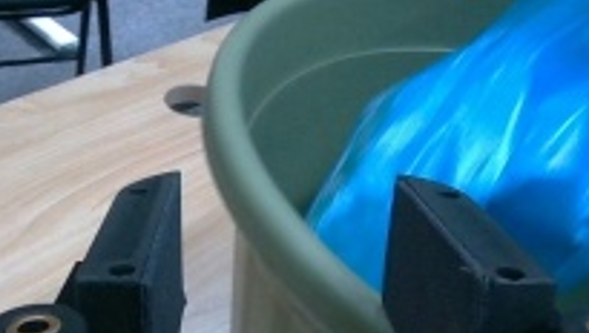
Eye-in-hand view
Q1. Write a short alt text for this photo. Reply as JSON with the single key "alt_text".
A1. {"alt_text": "A robot gripper's two dark jaws at the rim of a rounded container with shiny blue plastic inside, on a table."}

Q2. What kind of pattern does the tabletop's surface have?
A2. Light wood grain

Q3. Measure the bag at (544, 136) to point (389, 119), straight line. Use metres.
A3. Approx. 0.046 metres

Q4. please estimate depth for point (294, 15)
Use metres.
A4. Approx. 0.218 metres

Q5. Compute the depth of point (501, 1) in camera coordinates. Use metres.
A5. Approx. 0.261 metres

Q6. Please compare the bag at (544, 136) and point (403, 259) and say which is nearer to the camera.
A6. Point (403, 259)

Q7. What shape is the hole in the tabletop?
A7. The hole in the tabletop is round.

